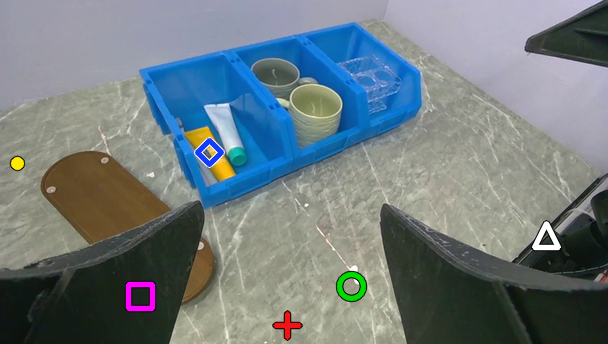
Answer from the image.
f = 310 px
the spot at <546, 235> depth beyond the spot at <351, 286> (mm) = 90
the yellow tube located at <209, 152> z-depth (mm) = 515
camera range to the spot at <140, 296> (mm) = 94
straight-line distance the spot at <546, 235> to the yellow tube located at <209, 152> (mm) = 589
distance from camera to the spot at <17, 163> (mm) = 490
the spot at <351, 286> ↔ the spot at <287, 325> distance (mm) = 104
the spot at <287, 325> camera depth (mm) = 392
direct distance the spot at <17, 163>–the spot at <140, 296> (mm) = 570
